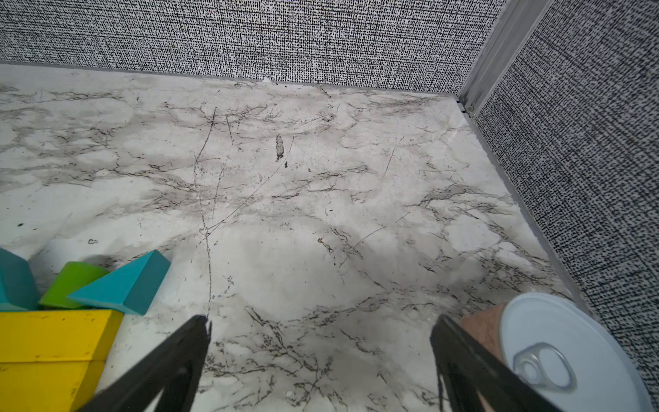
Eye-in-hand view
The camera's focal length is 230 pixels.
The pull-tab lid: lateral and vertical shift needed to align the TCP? right by 0.135 metres and down by 0.042 metres
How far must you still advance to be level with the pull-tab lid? roughly 0.019 metres
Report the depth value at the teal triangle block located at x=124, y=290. roughly 0.168 metres
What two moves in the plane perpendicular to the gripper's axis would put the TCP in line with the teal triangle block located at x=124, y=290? left by 0.144 metres and down by 0.042 metres
